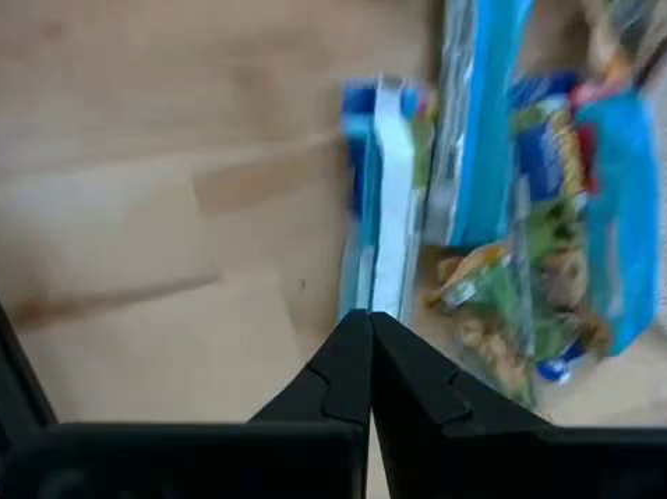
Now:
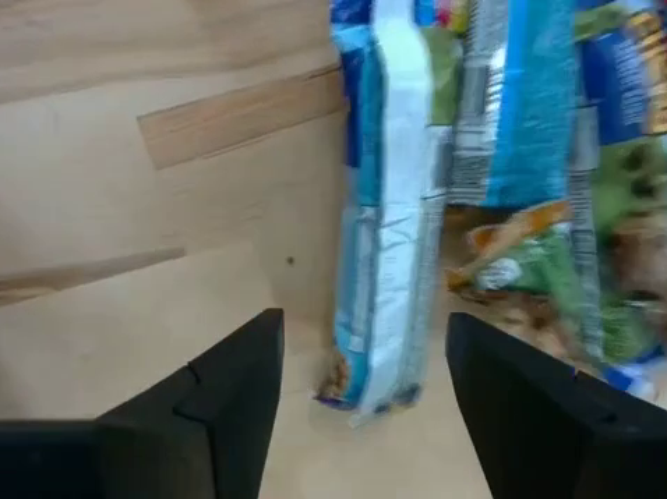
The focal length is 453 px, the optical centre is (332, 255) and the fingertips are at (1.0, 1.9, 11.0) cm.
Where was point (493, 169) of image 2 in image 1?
[456, 216]
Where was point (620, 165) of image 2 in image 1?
[545, 216]
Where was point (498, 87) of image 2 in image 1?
[459, 159]
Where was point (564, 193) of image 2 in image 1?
[506, 235]
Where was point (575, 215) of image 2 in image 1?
[515, 251]
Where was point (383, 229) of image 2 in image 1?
[378, 261]
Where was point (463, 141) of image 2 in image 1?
[435, 197]
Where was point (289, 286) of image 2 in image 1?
[300, 305]
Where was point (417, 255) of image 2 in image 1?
[402, 281]
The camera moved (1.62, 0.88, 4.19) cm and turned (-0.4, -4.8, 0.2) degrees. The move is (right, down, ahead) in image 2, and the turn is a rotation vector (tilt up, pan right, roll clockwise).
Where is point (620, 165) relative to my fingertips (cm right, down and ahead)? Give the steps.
Same point in image 1: (545, 216)
Lens distortion: small
With the camera's turn undone = (545, 216) rotated by (0.4, 4.8, -0.2) degrees = (593, 210)
Disparity in y = 210 - 165 = 45 px
Pixels from centre = 210 - 255 = -45 px
Depth = (focal length * move down - pixels from centre * move ahead) / disparity = (453 * 0.88 - (-45) * 4.19) / 45 = (398.64 - (-188.55)) / 45 = 587.19 / 45 = 13.0 cm
Right of the camera = (x - centre x) * depth / focal length = (620 - 332) * 13.0 / 453 = 8.3 cm
Down from the camera = (y - centre y) * depth / focal length = (165 - 255) * 13.0 / 453 = -2.6 cm
From the fingertips = (right, down, depth) - fingertips = (8.3, -2.6, 13.0) - (1.0, 1.9, 11.0) = (7.3, -4.5, 2.0) cm
If I closed now, would that point be between the fingertips? no
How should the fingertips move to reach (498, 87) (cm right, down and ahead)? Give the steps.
Same point in image 1: (459, 159)
Lens distortion: small
With the camera's turn undone = (459, 159) rotated by (0.4, 4.8, -0.2) degrees = (501, 152)
Disparity in y = 152 - 87 = 65 px
Pixels from centre = 152 - 255 = -103 px
Depth = (focal length * move down - pixels from centre * move ahead) / disparity = (453 * 0.88 - (-103) * 4.19) / 65 = (398.64 - (-431.57)) / 65 = 830.21 / 65 = 12.8 cm
Right of the camera = (x - centre x) * depth / focal length = (498 - 332) * 12.8 / 453 = 4.7 cm
Down from the camera = (y - centre y) * depth / focal length = (87 - 255) * 12.8 / 453 = -4.7 cm
From the fingertips = (right, down, depth) - fingertips = (4.7, -4.7, 12.8) - (1.0, 1.9, 11.0) = (3.7, -6.6, 1.8) cm
If I closed now, would that point be between the fingertips? no
